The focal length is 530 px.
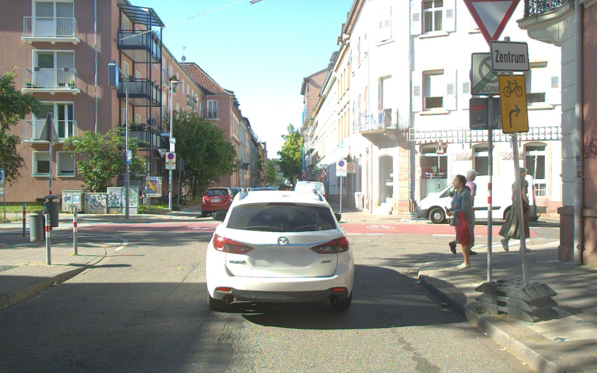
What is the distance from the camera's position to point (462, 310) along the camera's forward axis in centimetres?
677

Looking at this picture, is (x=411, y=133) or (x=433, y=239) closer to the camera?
(x=433, y=239)

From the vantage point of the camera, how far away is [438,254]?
38.8ft

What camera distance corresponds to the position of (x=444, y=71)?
27094 millimetres

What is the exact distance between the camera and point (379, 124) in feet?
93.4

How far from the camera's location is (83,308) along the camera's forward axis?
22.8ft

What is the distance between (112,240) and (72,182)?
1878 cm

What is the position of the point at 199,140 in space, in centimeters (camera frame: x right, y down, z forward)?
(-776, -347, 4229)

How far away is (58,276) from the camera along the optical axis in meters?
8.67

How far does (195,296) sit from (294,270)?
7.41 ft

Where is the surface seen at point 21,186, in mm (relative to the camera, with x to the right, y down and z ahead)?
(-15982, 32, 31081)

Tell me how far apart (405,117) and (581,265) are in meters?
19.6

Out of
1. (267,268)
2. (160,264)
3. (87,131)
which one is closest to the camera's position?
(267,268)

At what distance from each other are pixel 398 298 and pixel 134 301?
3.62 meters

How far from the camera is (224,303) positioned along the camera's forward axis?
576 cm

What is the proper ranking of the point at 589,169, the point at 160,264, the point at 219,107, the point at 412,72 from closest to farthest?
the point at 589,169, the point at 160,264, the point at 412,72, the point at 219,107

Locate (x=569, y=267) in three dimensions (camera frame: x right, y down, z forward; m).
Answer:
(4.41, 1.25, 8.63)

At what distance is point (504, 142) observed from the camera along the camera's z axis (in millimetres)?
26006

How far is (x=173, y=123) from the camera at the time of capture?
42277 millimetres

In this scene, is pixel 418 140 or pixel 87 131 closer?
pixel 418 140

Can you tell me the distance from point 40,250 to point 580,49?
37.4ft

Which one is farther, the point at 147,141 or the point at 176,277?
the point at 147,141

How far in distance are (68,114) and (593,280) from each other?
30.4 metres
